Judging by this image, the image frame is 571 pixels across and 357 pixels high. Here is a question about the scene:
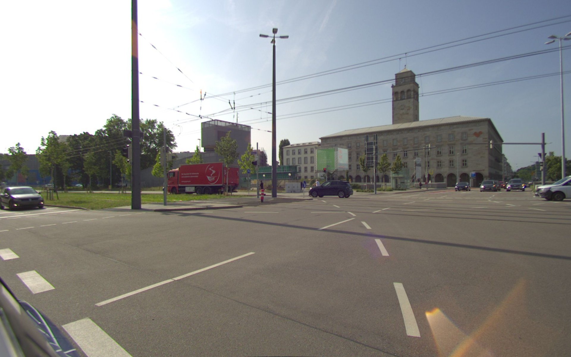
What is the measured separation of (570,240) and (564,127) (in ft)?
93.1

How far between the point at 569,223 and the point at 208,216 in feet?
40.5

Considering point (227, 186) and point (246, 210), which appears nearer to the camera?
point (246, 210)

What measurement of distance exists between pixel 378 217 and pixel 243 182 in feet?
77.5

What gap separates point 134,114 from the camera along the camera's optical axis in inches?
629

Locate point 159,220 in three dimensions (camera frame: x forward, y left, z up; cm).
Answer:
(1149, 470, -162)

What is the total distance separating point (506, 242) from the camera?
653 centimetres

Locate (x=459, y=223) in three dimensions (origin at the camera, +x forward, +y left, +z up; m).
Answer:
(9.67, -5.80, -1.44)

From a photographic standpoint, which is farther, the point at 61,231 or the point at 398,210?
the point at 398,210

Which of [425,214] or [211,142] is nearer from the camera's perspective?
[425,214]

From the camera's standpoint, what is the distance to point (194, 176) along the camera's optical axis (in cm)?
3468

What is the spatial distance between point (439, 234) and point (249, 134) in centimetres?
5863

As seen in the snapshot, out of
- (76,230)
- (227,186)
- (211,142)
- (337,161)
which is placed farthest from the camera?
(337,161)

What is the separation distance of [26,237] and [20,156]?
101 feet

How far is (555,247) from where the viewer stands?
6029mm

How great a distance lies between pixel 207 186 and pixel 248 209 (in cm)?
1956

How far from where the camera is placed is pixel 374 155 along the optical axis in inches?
1550

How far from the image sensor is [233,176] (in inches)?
1272

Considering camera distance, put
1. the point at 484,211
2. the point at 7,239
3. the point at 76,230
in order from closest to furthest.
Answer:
the point at 7,239
the point at 76,230
the point at 484,211

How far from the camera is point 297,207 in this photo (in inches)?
632

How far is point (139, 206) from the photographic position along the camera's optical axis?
16013 millimetres

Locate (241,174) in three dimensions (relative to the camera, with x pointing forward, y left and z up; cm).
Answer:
(3339, 444, 36)

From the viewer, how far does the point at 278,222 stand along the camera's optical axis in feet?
33.9
